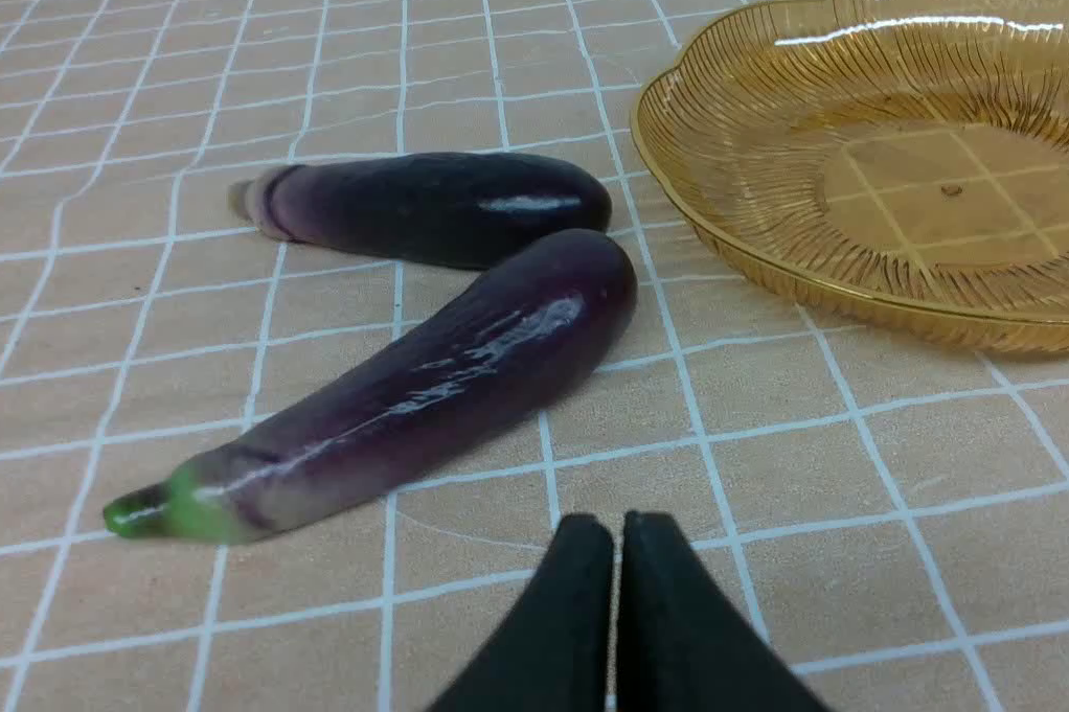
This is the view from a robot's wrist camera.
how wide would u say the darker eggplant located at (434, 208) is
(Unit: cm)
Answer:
4.1 cm
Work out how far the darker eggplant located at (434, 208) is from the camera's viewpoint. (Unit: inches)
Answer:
It's roughly 13.3 in from the lens.
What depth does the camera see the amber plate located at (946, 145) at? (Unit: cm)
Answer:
It's 40.1 cm away.
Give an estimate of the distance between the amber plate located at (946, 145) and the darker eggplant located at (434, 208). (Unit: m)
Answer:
Close to 0.218 m.
